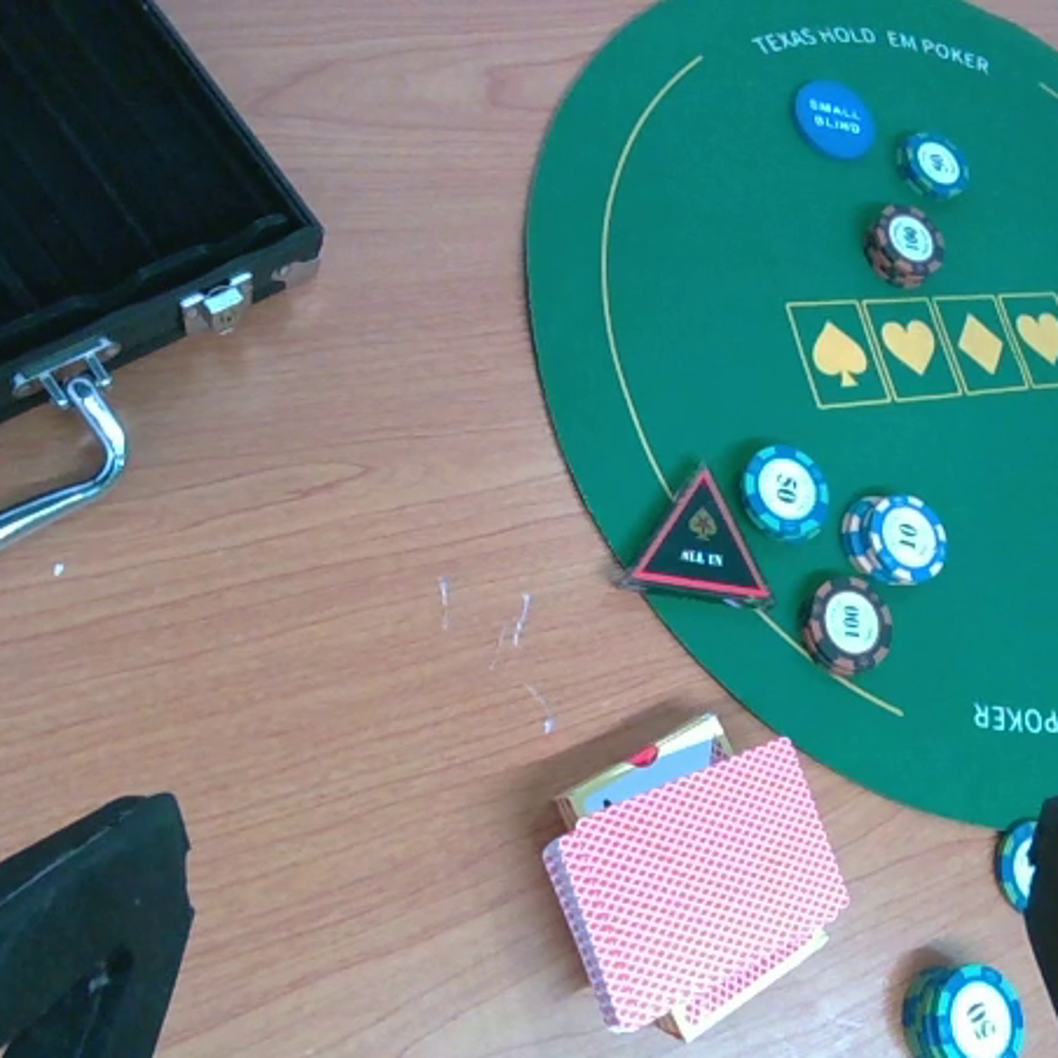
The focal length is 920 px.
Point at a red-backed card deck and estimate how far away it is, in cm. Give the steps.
Position in the image: (691, 888)
Opposite edges: (576, 941), (827, 843)
Size in the image = √((827 - 576)² + (941 - 843)²) = 269 px
True size ≈ 9.6 cm
Depth = focal length · true size / size in the image = 920 · 9.6 / 269 = 32.8 cm
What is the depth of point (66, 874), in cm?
7.5
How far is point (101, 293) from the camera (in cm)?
30.5
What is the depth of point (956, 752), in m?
0.395
